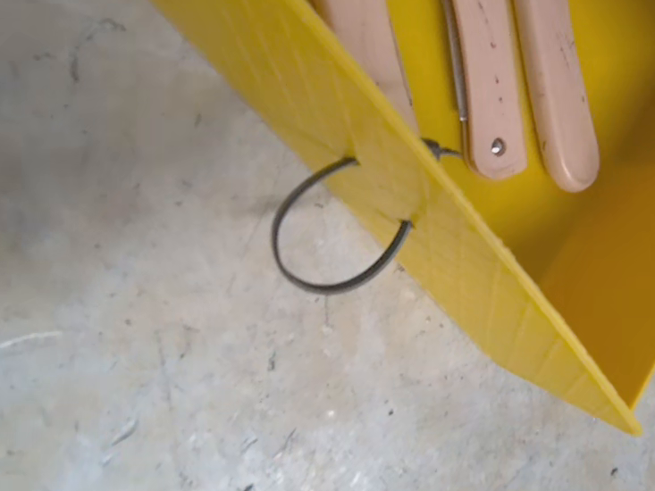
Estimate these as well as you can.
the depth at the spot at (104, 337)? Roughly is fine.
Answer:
17 cm
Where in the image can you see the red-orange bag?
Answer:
Not found
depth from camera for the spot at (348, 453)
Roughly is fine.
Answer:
20 cm
